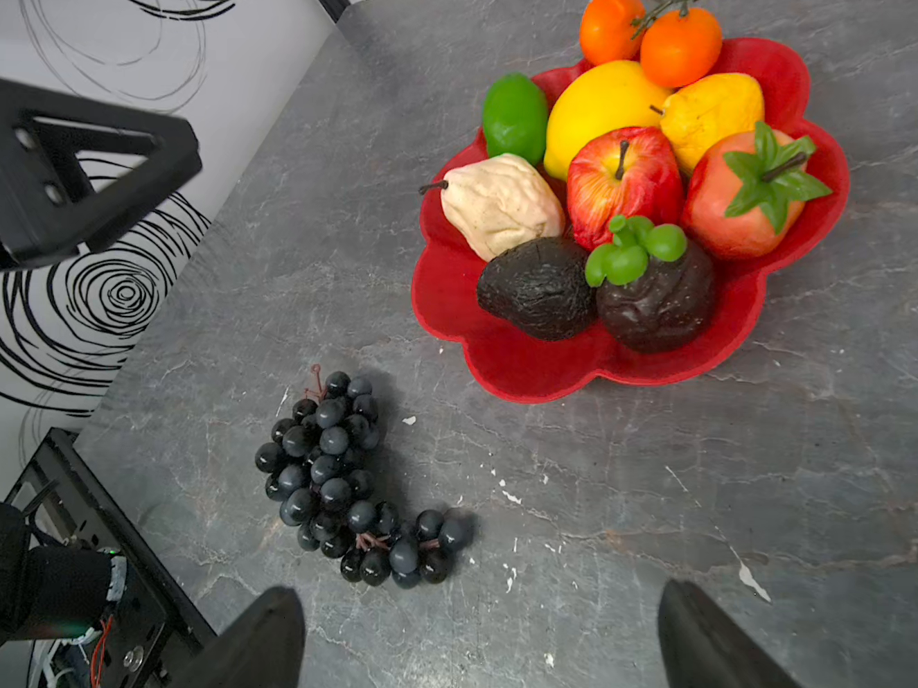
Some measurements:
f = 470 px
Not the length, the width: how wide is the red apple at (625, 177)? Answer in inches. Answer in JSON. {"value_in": 2.4}
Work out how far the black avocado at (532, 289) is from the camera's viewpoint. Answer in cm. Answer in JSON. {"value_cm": 26.7}
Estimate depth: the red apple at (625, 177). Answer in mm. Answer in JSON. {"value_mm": 252}
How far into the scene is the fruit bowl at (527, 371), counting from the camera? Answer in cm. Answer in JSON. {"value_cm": 27.2}
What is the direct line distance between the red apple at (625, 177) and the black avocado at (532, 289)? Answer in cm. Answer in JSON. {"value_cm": 7.5}
